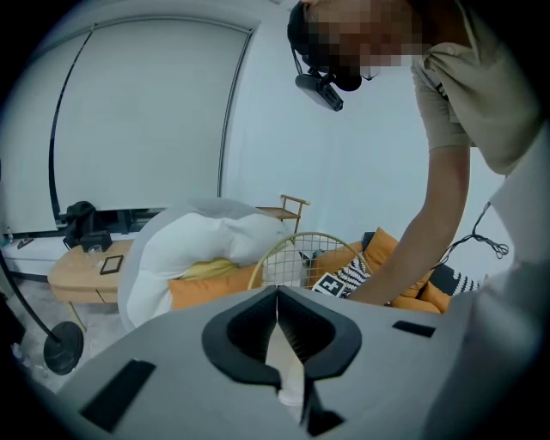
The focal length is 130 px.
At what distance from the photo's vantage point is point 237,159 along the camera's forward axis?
94.3cm

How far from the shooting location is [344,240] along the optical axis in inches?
50.45

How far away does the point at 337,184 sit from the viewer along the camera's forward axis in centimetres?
130.2

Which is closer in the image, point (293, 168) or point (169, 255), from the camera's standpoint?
point (169, 255)

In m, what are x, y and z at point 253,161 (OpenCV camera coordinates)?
(-0.171, -0.487, 1.010)

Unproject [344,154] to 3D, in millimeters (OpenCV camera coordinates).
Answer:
(747, -708, 1190)

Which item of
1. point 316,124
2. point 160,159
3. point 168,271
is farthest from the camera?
point 316,124

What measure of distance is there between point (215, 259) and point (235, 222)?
16.9 cm

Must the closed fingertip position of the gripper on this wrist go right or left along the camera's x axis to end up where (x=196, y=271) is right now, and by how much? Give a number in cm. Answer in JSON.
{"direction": "left", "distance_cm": 29.5}

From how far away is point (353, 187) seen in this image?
1.162m

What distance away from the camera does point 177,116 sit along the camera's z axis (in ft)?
2.314

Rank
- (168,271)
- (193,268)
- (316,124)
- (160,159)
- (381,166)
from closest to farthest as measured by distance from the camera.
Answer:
(168,271)
(193,268)
(160,159)
(381,166)
(316,124)

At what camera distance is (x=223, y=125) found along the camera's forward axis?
91.8 cm

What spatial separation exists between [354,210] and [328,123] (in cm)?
103.5

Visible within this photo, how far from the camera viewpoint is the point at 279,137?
103.8 centimetres

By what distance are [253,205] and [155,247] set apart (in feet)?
2.858

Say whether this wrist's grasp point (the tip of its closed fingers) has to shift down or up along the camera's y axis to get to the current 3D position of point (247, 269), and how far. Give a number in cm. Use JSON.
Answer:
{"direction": "down", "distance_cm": 17.0}

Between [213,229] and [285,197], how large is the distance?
2.827 feet

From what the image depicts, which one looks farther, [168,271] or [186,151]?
[186,151]

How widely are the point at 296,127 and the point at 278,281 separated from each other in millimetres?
1301

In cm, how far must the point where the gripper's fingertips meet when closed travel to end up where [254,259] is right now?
47.3

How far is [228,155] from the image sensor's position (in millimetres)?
924

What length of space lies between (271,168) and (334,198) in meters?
0.770

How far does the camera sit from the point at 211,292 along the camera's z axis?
1.384 feet

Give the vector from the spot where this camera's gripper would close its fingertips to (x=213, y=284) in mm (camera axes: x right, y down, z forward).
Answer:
(-240, 194, 334)

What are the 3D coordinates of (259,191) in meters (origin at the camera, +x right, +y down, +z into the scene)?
(-0.130, -0.263, 1.127)

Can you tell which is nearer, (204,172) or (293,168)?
(204,172)
